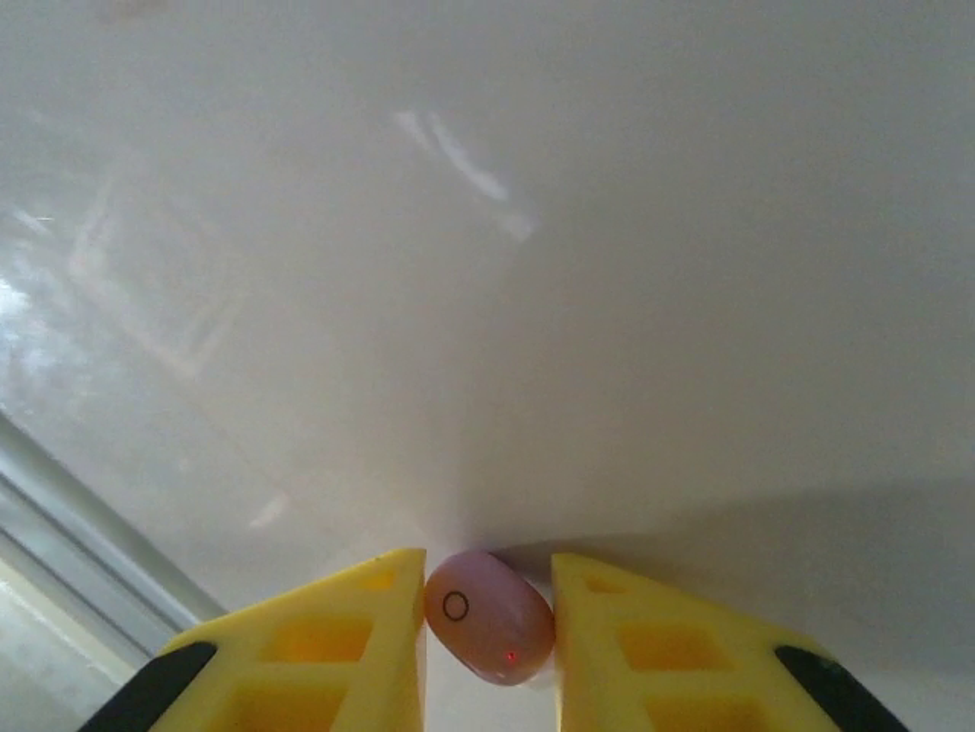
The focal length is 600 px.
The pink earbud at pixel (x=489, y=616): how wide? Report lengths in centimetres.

2.0 cm.

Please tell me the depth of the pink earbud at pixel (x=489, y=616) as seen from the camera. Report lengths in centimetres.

8.5 cm.

